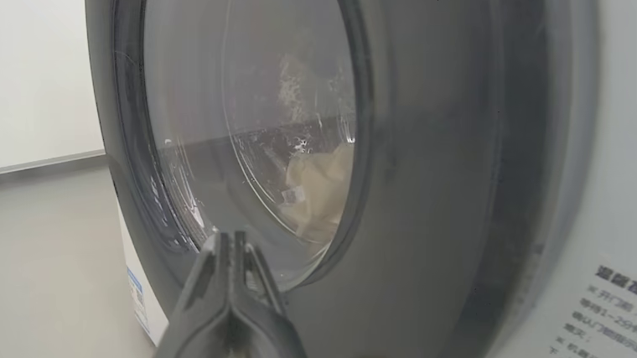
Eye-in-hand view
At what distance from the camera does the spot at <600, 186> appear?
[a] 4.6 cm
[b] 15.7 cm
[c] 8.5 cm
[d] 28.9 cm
b
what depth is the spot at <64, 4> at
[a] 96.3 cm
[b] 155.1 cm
a
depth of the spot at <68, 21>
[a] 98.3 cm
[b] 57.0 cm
a
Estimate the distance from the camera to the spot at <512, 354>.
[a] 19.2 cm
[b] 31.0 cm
a
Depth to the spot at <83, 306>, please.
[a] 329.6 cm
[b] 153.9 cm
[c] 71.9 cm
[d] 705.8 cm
c
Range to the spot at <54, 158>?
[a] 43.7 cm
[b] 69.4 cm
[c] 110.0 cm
c
